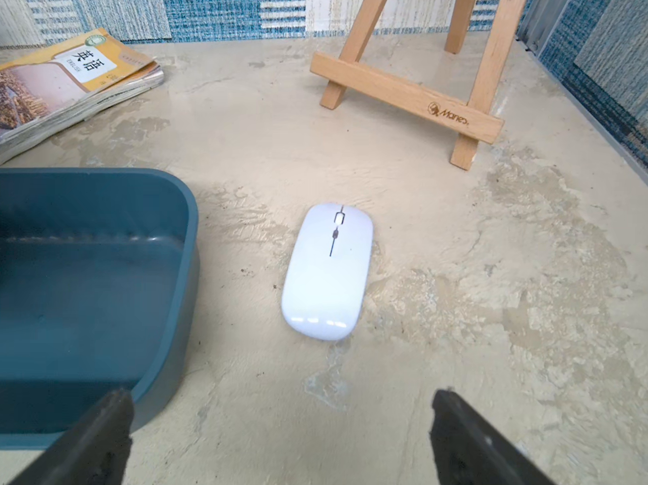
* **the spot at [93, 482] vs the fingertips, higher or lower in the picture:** Lower.
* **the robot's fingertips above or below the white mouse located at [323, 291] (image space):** Below.
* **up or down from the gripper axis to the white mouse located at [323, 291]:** Down.
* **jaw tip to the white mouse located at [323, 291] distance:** 5.8 inches.
